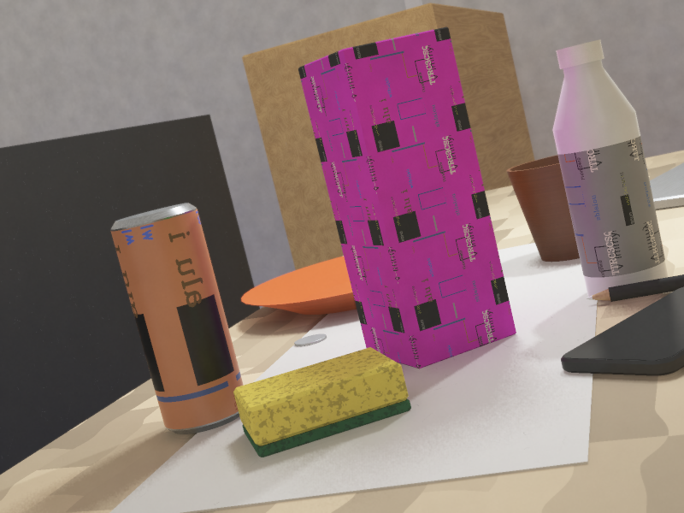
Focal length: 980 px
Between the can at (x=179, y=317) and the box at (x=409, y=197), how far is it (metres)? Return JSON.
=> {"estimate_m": 0.157}
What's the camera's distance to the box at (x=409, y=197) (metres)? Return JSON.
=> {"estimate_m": 0.605}
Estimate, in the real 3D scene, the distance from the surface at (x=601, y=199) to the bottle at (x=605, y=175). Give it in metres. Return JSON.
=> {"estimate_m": 0.016}
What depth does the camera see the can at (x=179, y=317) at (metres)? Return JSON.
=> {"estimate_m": 0.577}
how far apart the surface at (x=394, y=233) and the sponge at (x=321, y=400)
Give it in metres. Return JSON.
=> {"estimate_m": 0.130}
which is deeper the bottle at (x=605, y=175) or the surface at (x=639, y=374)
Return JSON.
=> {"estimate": "bottle at (x=605, y=175)"}
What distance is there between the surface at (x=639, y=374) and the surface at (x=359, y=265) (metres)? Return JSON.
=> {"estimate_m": 0.215}
